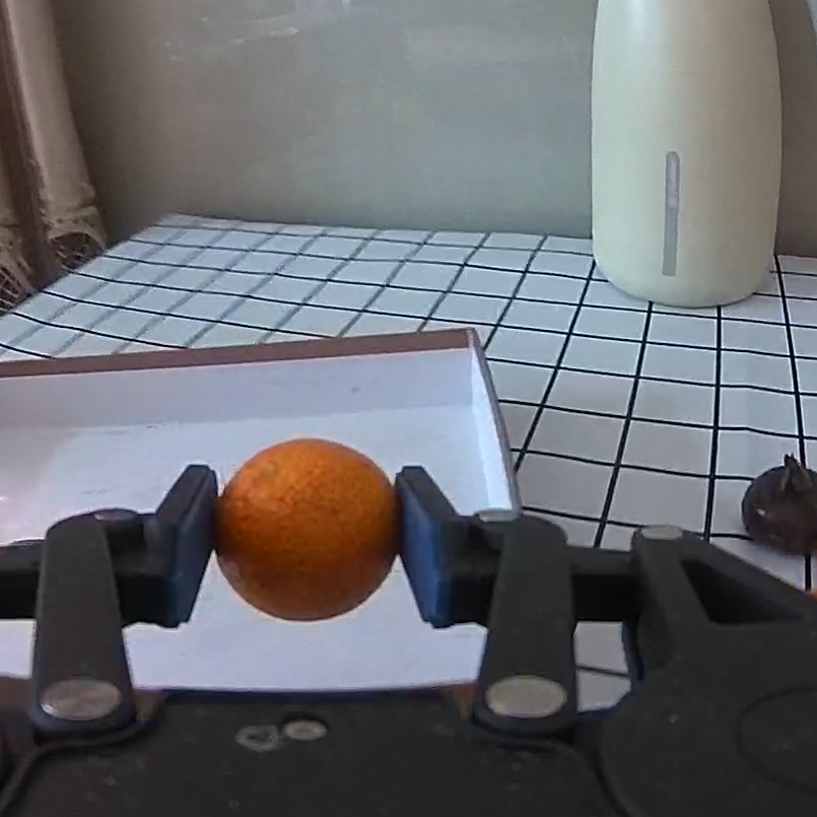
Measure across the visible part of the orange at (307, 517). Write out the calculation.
Real size ≈ 3.2 cm
Endpoints: (307, 436), (307, 621)
Size in the image = 621 − 436 = 185 px
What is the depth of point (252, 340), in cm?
50.1
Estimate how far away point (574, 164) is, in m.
0.568
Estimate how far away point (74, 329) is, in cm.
55.2
